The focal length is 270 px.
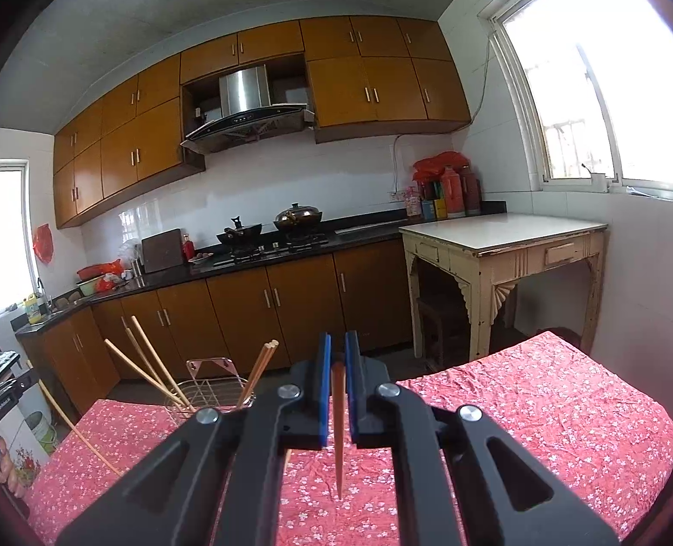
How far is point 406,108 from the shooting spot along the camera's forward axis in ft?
4.692

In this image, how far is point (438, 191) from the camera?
1781 millimetres

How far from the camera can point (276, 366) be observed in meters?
1.537

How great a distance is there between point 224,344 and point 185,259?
79.9cm

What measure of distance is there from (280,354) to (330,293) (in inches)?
19.35

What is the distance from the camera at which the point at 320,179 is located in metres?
1.839

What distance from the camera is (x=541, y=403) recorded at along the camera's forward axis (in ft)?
0.985

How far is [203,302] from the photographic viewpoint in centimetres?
139.4

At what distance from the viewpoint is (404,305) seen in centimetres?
151.8

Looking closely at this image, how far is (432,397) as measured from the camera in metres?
0.408

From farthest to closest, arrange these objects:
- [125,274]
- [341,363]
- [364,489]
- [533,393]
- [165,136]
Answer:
[125,274] > [165,136] > [533,393] > [364,489] > [341,363]

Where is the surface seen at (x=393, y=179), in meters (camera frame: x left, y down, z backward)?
(-0.433, -0.708, -1.883)

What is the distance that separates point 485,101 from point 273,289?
5.890 ft

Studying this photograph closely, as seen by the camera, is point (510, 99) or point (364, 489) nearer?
point (364, 489)

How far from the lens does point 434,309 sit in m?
1.122

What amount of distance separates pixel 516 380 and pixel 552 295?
120.1cm

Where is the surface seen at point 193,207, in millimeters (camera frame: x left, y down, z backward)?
(1106, -506, -1791)

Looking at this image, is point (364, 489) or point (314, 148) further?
point (314, 148)

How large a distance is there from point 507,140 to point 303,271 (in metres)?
1.462

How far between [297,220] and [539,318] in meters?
1.631

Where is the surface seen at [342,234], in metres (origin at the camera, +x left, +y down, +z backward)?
(-0.040, -0.248, -1.698)

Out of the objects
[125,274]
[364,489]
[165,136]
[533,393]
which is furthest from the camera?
[125,274]
